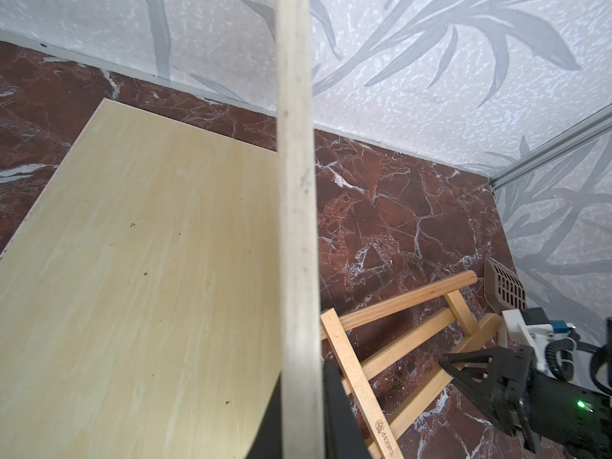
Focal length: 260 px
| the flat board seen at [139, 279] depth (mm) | 297 |
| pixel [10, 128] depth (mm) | 319 |
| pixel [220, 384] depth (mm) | 286 |
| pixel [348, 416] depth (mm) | 67 |
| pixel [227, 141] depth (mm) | 417 |
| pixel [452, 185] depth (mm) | 599 |
